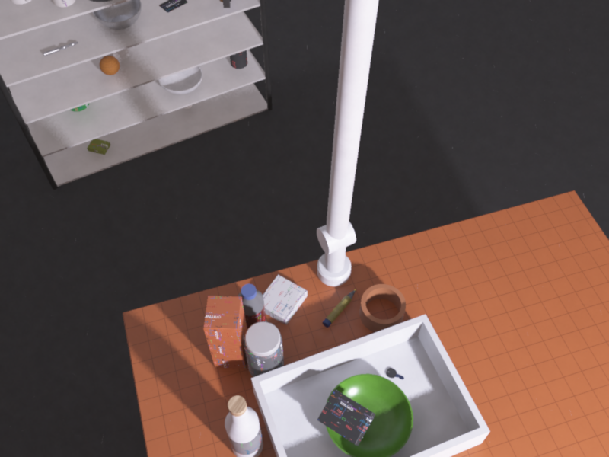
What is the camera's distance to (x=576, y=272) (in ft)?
4.920

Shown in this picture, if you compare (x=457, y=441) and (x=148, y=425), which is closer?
(x=457, y=441)

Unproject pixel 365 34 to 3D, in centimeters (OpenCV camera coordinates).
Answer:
(8.2, -26.3, 89.2)

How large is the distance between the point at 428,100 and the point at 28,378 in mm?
1804

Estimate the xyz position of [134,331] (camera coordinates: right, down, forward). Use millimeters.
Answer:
(-368, 223, 1422)

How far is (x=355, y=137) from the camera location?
1.080m

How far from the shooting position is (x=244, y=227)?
2343 millimetres

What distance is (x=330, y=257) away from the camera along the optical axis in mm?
1414

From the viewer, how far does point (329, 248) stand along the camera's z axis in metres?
1.348

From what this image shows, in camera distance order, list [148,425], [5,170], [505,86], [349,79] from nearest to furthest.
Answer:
[349,79], [148,425], [5,170], [505,86]

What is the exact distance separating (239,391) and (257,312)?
16.4 cm

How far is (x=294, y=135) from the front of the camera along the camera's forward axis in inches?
101.99

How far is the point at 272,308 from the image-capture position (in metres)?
1.422

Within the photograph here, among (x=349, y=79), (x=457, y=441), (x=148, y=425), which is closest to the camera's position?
(x=349, y=79)

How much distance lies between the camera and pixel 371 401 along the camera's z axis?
4.346 feet

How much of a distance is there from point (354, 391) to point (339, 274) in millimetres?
263

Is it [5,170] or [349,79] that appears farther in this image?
[5,170]

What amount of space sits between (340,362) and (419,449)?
0.744 feet

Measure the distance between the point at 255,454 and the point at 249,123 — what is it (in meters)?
1.621

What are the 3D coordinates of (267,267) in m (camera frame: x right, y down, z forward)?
(-0.126, 0.134, 2.248)

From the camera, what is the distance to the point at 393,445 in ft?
4.131

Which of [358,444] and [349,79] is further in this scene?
[358,444]

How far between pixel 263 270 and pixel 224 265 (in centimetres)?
13.5
